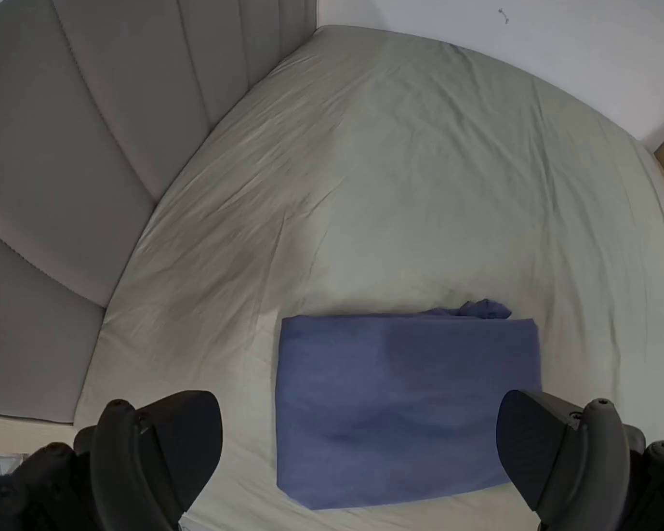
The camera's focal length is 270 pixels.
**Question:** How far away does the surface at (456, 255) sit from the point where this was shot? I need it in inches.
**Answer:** It's roughly 11.3 in from the lens.

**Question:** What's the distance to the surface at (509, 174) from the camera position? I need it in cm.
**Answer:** 35.2 cm or so.

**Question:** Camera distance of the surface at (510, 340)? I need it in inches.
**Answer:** About 7.8 in from the camera.

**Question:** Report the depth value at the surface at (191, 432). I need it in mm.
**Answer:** Maybe 71 mm.

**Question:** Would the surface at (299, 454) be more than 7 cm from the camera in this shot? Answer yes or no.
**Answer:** Yes

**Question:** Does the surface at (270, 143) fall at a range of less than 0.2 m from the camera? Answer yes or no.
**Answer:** No

